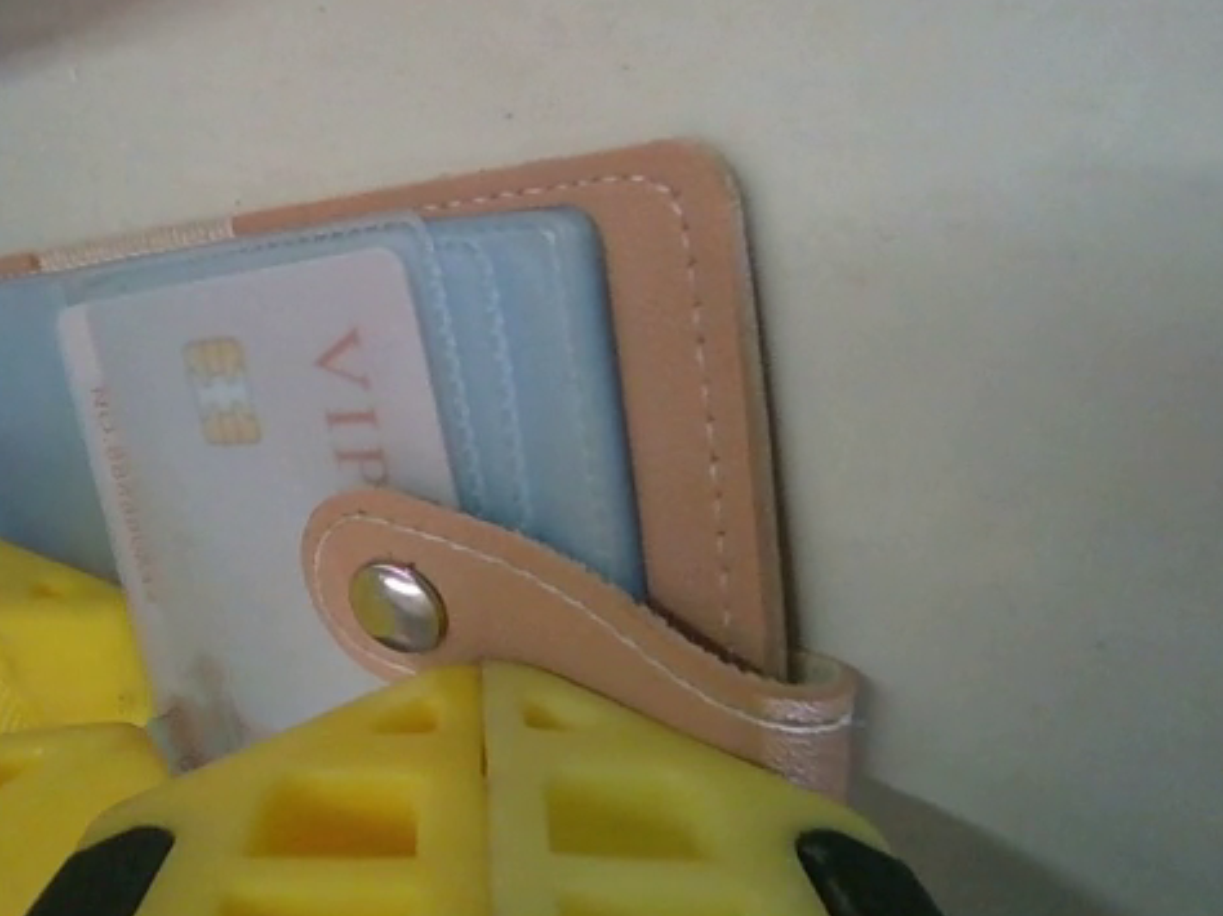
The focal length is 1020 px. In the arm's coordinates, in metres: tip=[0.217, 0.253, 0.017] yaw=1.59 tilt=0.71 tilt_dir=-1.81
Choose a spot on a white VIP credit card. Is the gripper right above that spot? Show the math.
White VIP credit card: pixel (246, 396)
Spot straight below the gripper: (537, 680)
Offset right in the image ≈ -0.030 m
Offset up in the image ≈ 0.026 m
Image right, in the arm's axes = (cos(yaw), sin(yaw)) = (cos(1.59), sin(1.59)) = (-0.019, 1.000)
Image up, in the arm's axes = (-sin(yaw), cos(yaw)) = (-1.000, -0.019)
Move = offset right × image right + offset up × image up = -0.030 × (-0.019, 1.000) + 0.026 × (-1.000, -0.019) = (-0.025, -0.030) m
New position = tip + move = (0.217, 0.253) + (-0.025, -0.030) = (0.192, 0.223) m
Distance to move = √((-0.025)² + (-0.030)²) = 0.039 m
Lined up (within 0.02 m)? 0.039 ≥ 0.02, so no
